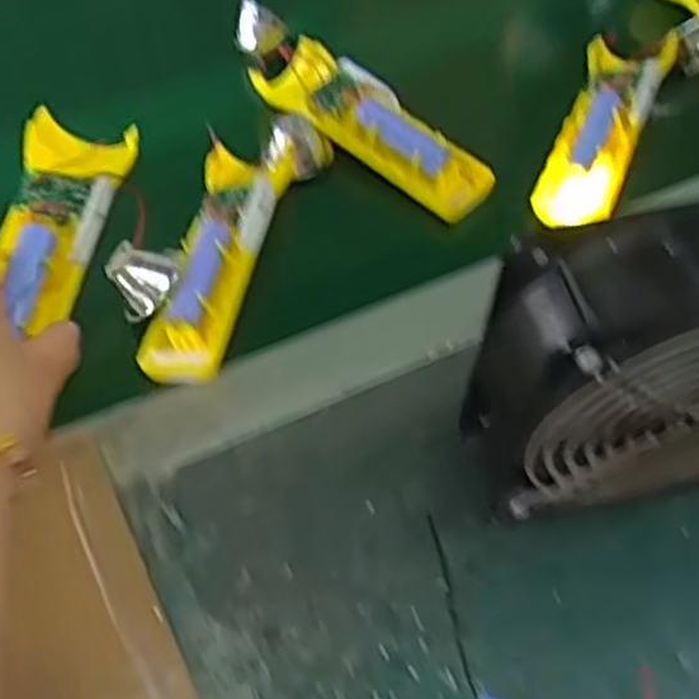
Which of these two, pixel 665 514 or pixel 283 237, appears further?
pixel 283 237

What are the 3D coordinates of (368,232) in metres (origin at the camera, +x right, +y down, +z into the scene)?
(0.011, -0.068, 0.533)

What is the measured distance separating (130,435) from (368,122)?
229mm

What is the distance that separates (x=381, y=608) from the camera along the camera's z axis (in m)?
0.395

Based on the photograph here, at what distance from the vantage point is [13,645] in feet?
1.208

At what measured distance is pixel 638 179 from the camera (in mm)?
683

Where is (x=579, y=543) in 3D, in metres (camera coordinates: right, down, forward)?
(0.106, 0.090, 0.412)

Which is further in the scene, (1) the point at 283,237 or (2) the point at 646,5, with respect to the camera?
(2) the point at 646,5

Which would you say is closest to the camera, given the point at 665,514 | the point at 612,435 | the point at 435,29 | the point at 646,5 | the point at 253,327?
the point at 612,435

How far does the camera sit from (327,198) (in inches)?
21.52

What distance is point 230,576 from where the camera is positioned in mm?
402

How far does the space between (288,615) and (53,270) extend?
0.188m

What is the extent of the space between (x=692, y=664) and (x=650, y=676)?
0.80 inches

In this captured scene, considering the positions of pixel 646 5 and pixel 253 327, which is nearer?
pixel 253 327

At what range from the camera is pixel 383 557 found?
0.409 meters

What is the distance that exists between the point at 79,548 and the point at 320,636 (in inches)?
4.57

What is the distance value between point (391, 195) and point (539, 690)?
290 mm

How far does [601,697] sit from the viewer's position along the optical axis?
37.6cm

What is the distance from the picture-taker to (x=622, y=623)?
390 mm

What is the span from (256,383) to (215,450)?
55 mm

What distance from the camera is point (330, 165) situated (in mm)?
550

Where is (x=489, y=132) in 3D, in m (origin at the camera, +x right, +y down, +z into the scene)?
(0.148, -0.229, 0.982)

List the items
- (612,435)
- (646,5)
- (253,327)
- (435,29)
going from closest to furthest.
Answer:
(612,435) → (253,327) → (646,5) → (435,29)
